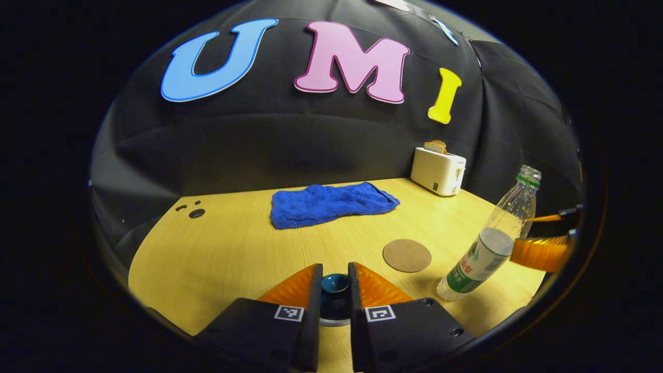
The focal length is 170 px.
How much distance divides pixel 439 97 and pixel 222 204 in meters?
0.904

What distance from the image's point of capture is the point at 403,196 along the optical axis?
53.6cm

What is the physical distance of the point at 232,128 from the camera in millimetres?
352

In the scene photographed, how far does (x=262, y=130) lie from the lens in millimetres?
391

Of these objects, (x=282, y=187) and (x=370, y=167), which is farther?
(x=370, y=167)

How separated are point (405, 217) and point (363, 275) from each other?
0.331 m

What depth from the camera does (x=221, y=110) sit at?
12.05 inches

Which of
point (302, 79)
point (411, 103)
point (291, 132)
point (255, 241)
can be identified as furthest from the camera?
point (411, 103)

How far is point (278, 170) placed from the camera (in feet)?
1.614

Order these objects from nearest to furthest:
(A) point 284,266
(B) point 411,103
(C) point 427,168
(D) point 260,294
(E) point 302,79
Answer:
(D) point 260,294 → (A) point 284,266 → (E) point 302,79 → (B) point 411,103 → (C) point 427,168

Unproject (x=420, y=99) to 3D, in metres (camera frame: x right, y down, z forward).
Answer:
(0.313, -0.379, 0.470)

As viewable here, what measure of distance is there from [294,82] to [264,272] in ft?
1.556

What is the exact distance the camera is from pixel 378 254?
0.277 meters

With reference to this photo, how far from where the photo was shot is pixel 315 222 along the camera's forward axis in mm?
371

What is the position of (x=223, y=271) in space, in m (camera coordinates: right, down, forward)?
(-0.188, 0.155, 0.202)

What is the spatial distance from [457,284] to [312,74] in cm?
55.4

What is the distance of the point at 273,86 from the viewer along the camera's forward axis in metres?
0.322

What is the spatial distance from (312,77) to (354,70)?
0.126m

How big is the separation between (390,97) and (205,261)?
2.238ft

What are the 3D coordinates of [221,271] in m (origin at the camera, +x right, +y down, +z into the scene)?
(-0.190, 0.155, 0.200)

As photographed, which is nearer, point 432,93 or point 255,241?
point 255,241

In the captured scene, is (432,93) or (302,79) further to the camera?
(432,93)

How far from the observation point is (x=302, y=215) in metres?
0.367
